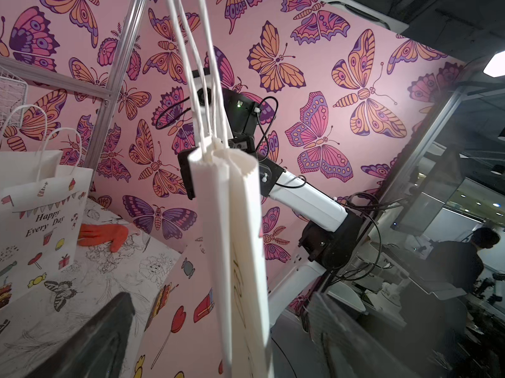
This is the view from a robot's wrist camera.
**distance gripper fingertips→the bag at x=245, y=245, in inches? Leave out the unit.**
1.9

